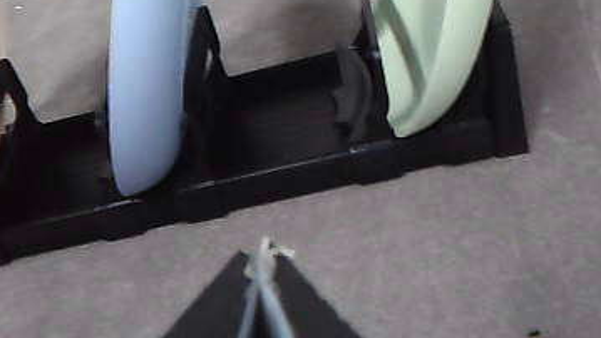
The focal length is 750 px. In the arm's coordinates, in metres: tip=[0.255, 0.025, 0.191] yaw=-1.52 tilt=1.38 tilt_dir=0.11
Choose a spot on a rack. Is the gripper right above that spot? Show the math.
Rack: at (154, 183)
Going straight down, the gripper lands: below the picture
Error right in the picture ≈ -0.094 m
Error up in the picture ≈ 0.216 m
Picture right, in the arm's axes = (cos(yaw), sin(yaw)) = (cos(-1.52), sin(-1.52)) = (0.051, -0.999)
Picture up, in the arm's axes = (-sin(yaw), cos(yaw)) = (0.999, 0.051)
Move = error right * picture right + error up * picture up = -0.094 * (0.051, -0.999) + 0.216 * (0.999, 0.051) = (0.211, 0.105) m
Goal = tip + move = (0.255, 0.025) + (0.211, 0.105) = (0.466, 0.130) m
Distance to move = sqrt(0.211^2 + 0.105^2) = 0.236 m
Lined up (within 0.02 m)? 0.236 >= 0.02, so no
